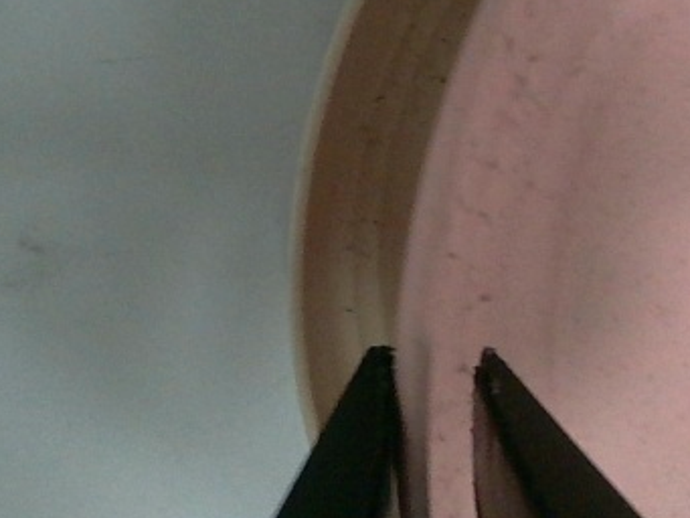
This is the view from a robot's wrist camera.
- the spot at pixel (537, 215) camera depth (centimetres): 12
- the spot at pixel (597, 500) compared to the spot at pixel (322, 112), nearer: spot at pixel (597, 500)
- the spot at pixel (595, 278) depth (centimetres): 13
